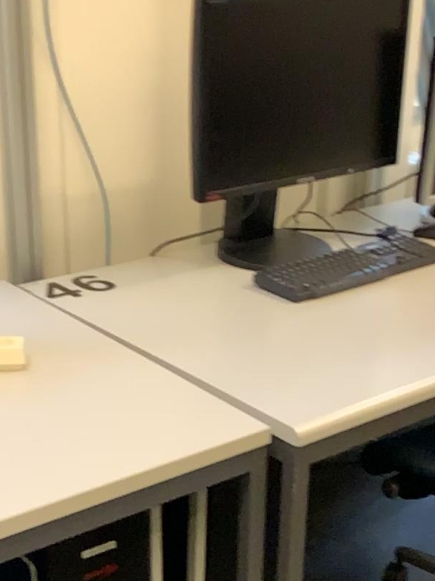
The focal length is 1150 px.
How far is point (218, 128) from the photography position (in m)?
2.17

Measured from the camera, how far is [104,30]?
7.69ft

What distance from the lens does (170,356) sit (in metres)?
1.90

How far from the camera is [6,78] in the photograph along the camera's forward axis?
219 centimetres

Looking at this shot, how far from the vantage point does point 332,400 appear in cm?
176

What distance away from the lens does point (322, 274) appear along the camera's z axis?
7.46ft

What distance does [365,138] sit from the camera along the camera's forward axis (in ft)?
7.98

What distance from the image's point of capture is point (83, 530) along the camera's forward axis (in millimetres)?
1553

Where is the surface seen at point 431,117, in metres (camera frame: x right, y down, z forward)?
(0.46, -0.37, 2.54)

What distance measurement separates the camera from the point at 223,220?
2359mm
